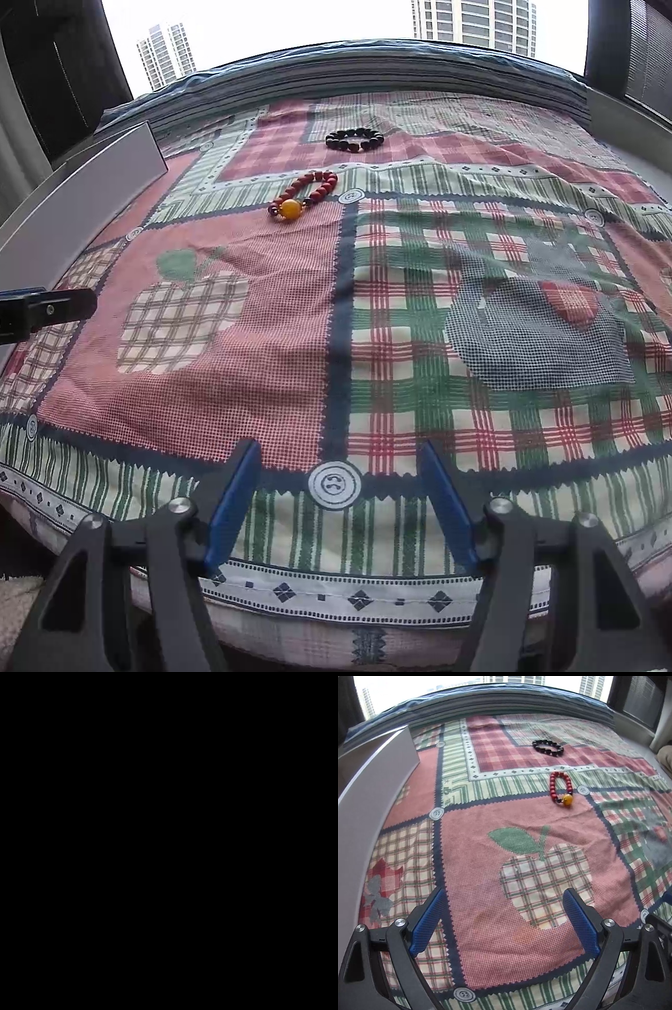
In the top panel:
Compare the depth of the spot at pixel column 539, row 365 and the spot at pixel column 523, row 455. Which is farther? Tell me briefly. The more distant is the spot at pixel column 539, row 365.
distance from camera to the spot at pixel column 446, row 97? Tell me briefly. It's about 17.3 in away.
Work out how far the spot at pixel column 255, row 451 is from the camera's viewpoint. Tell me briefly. About 4.1 in from the camera.
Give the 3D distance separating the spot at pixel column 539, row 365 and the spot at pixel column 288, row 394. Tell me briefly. It comes to 5.5 in.
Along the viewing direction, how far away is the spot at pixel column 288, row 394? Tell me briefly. That's 6.4 in.
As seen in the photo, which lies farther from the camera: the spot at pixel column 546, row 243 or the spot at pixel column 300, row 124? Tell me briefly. It's the spot at pixel column 300, row 124.
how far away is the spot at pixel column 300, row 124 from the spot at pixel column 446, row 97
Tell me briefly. approx 11.1 in
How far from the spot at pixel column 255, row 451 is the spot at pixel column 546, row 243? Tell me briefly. Somewhere around 10.1 in.
